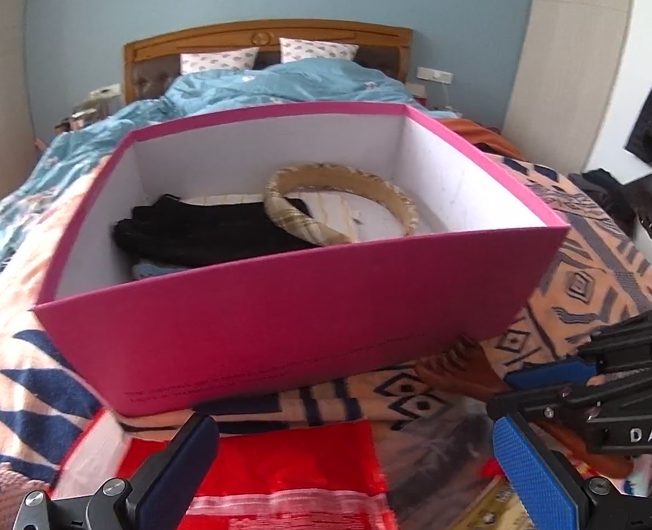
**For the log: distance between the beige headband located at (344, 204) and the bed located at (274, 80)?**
1353 millimetres

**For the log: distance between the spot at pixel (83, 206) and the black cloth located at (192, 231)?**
110 millimetres

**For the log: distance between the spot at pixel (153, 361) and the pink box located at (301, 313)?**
77 millimetres

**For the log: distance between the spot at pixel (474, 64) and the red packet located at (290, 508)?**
2525 millimetres

